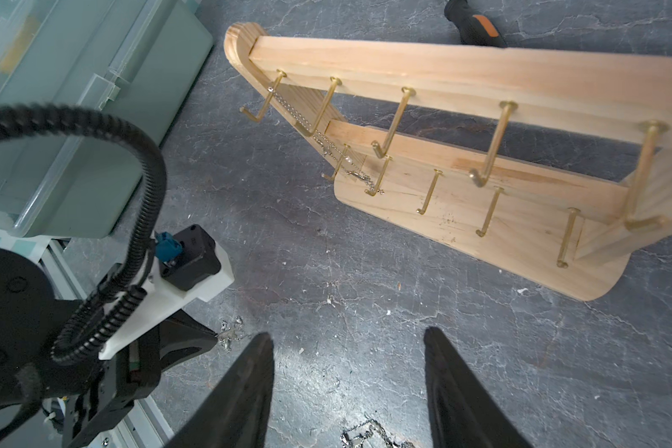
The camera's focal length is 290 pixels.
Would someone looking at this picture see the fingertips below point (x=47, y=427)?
no
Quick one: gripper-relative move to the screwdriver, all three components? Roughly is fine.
130 mm to the right; 95 mm up; 261 mm forward
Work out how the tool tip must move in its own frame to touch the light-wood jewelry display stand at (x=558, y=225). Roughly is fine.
169 mm to the right; 36 mm down; 133 mm forward
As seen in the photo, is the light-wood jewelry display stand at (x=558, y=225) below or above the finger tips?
above
